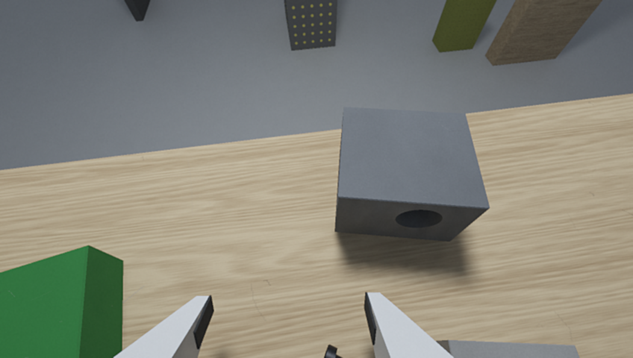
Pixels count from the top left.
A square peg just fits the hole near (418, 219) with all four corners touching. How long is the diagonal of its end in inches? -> 1.0
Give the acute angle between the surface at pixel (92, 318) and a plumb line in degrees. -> 0
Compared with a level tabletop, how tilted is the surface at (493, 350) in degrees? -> 0
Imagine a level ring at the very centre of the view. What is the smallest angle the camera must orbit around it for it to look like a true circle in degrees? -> 32
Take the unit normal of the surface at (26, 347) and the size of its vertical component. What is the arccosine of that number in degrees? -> 0
